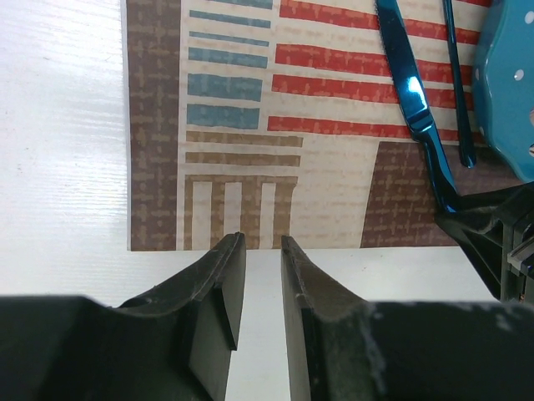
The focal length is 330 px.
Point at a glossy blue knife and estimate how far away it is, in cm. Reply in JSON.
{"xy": [406, 78], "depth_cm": 22.3}
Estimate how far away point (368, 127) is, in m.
0.232
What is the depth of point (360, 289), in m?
0.284
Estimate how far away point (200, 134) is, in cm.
20.8
